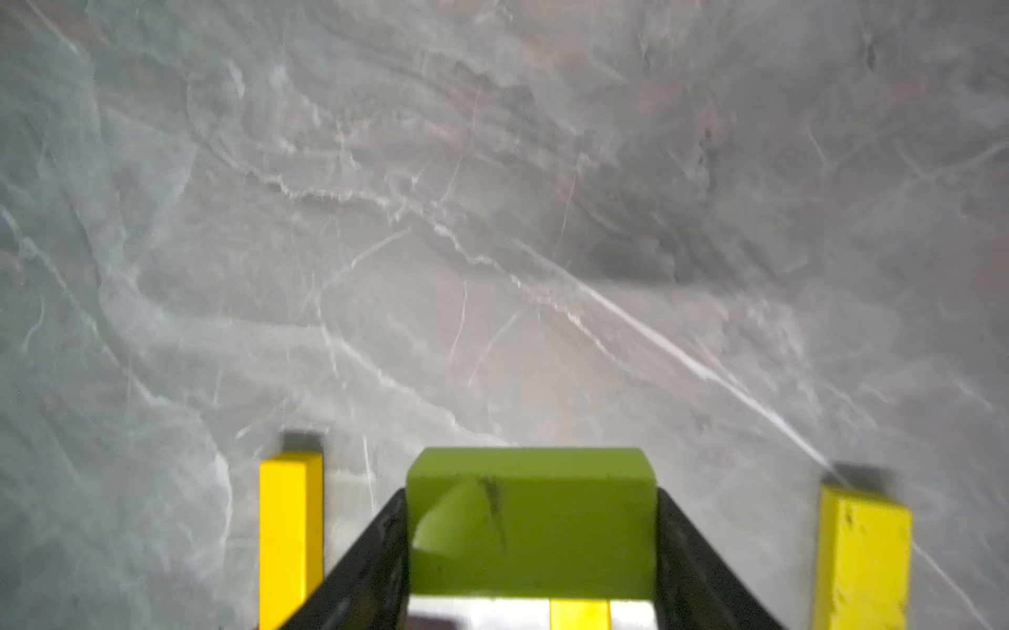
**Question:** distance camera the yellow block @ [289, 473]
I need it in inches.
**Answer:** 7.8 inches.

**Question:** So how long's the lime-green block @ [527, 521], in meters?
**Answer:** 0.057 meters.

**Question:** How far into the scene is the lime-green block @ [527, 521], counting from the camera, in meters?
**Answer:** 0.082 meters.

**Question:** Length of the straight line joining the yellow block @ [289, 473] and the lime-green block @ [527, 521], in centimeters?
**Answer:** 18.0 centimeters.

